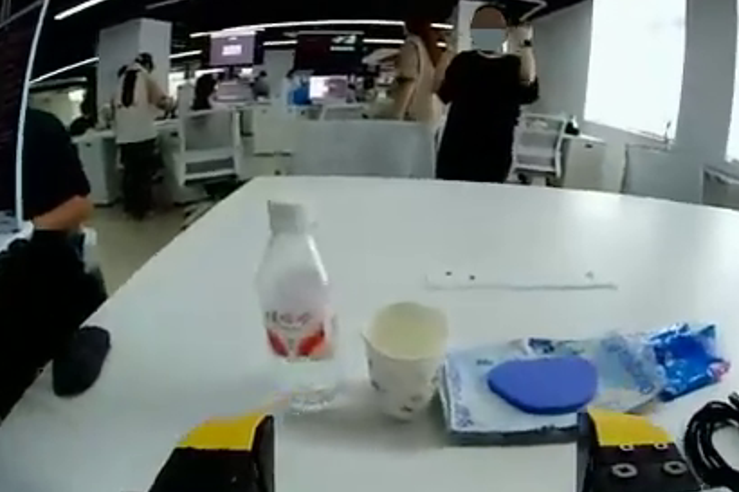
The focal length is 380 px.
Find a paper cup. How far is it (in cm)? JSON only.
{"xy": [404, 336], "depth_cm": 28.2}
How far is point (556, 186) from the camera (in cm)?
339.6
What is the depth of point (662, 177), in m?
1.39
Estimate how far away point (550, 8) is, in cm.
487.0
